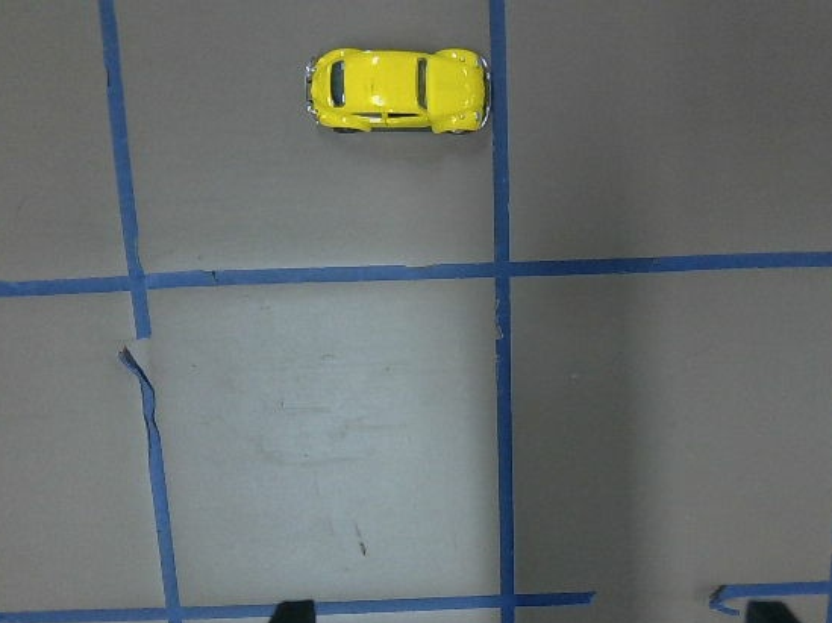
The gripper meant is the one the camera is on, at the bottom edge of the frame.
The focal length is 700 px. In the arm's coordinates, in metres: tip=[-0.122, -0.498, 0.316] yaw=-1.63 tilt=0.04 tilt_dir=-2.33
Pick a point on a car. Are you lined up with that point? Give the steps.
Car: at (356, 90)
Spot straight below the gripper: (479, 385)
Offset right in the image ≈ -0.069 m
Offset up in the image ≈ 0.186 m
Image right, in the arm's axes = (cos(yaw), sin(yaw)) = (cos(-1.63), sin(-1.63)) = (-0.059, -0.998)
Image up, in the arm's axes = (-sin(yaw), cos(yaw)) = (0.998, -0.059)
Move = offset right × image right + offset up × image up = -0.069 × (-0.059, -0.998) + 0.186 × (0.998, -0.059) = (0.190, 0.058) m
Target = tip + move = (-0.122, -0.498) + (0.190, 0.058) = (0.068, -0.440) m
Length of the move = √(0.190² + 0.058²) = 0.199 m
Lined up (within 0.02 m)? 0.199 ≥ 0.02, so no
